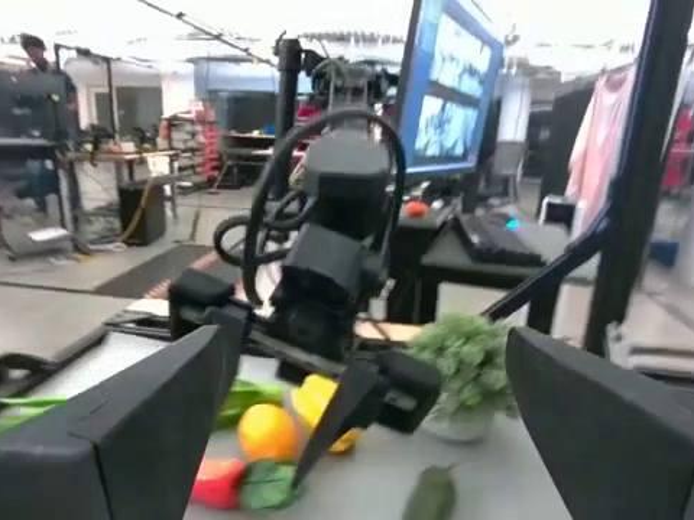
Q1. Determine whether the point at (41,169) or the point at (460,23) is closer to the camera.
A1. The point at (460,23) is nearer the lens.

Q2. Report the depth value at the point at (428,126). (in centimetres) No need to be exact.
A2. It's 103 centimeters away.

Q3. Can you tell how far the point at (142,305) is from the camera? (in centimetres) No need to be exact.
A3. The depth is 82 centimeters.

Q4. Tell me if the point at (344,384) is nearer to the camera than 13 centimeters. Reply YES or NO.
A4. NO

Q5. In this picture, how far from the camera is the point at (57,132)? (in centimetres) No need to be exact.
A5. Depth: 365 centimeters.

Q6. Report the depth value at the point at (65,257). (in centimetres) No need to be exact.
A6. 371 centimeters from the camera.

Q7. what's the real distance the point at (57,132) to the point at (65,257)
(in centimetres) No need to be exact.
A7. 102 centimeters

